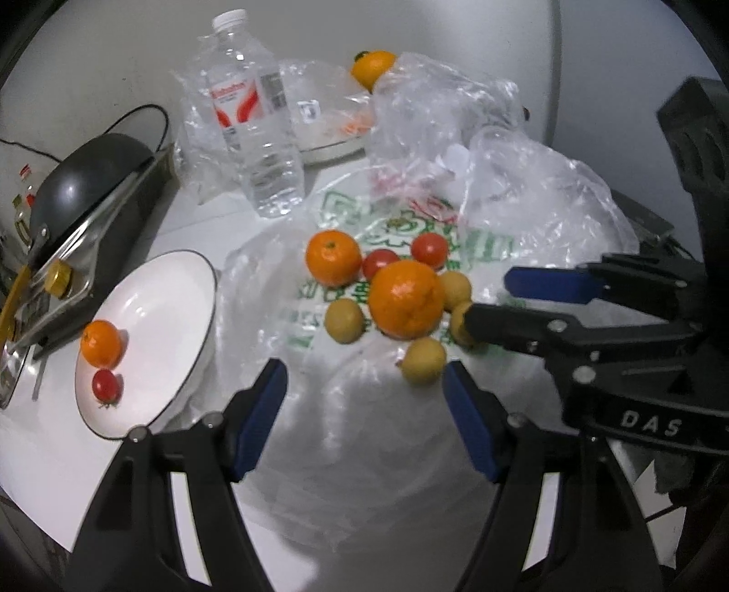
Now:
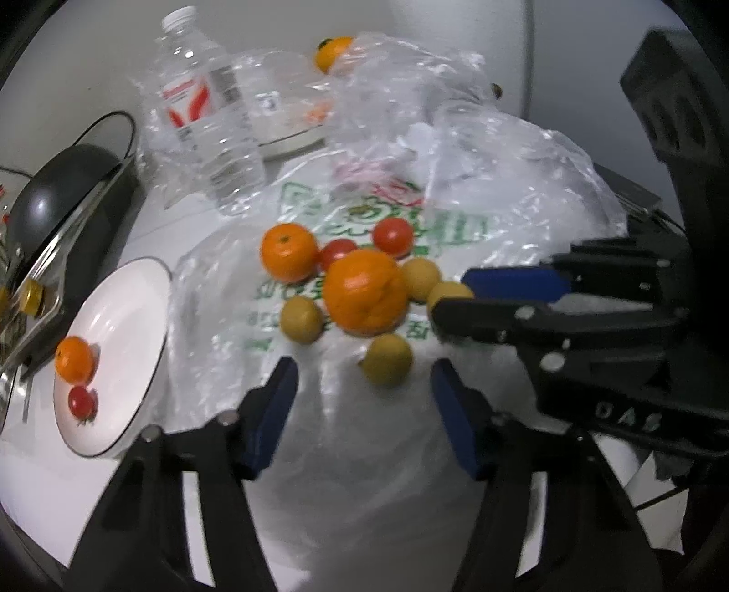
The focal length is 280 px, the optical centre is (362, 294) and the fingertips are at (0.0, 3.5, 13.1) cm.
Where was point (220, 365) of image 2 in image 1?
[264, 358]
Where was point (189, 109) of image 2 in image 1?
[238, 111]
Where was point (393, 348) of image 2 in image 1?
[429, 351]
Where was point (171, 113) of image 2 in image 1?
[218, 113]
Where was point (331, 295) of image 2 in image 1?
[377, 299]
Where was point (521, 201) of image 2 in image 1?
[545, 225]
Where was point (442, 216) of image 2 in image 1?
[473, 233]
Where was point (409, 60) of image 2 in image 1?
[449, 84]
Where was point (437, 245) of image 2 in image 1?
[468, 260]
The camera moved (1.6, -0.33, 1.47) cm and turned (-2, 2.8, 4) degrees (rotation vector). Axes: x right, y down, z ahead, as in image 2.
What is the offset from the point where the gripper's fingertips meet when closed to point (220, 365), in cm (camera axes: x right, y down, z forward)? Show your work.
Match in image 1: (264, 358)
Lens distortion: too large to triangulate
Estimated depth ≈ 13.7 cm
Right of the camera ≈ -7.9 cm
Down from the camera ≈ 4.0 cm
Offset = (right, down, depth) − fingertips = (-7.9, 4.0, 13.7) − (0.0, 3.5, 13.1) = (-7.9, 0.5, 0.6) cm
Between the fingers? no
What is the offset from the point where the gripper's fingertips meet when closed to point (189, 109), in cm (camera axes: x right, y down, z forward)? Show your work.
Match in image 1: (238, 111)
Lens distortion: too large to triangulate
Estimated depth ≈ 16.1 cm
Right of the camera ≈ -14.4 cm
Down from the camera ≈ -15.4 cm
Offset = (right, down, depth) − fingertips = (-14.4, -15.4, 16.1) − (0.0, 3.5, 13.1) = (-14.4, -18.9, 3.0) cm
Between the fingers? no
